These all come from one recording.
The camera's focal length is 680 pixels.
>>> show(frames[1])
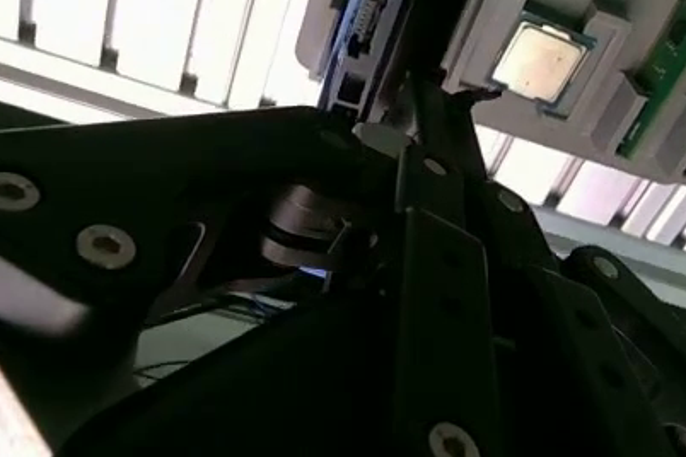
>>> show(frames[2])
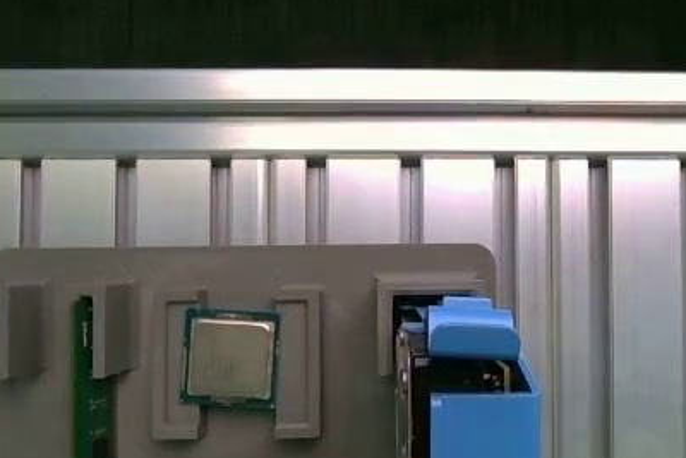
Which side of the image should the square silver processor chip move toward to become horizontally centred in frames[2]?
right
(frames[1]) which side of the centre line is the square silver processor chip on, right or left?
right
